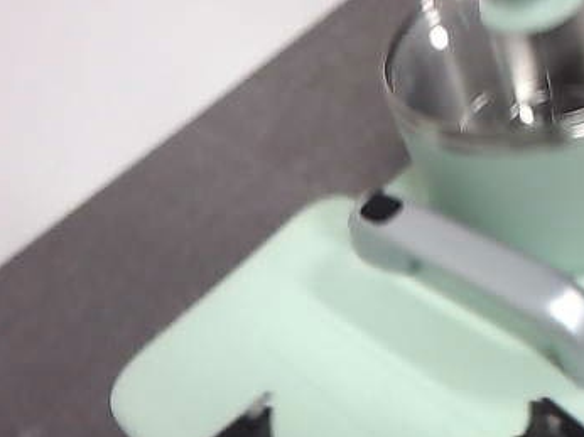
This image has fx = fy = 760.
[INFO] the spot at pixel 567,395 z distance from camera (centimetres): 27.9
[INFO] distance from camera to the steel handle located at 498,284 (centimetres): 28.4
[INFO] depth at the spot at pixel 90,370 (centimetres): 54.2
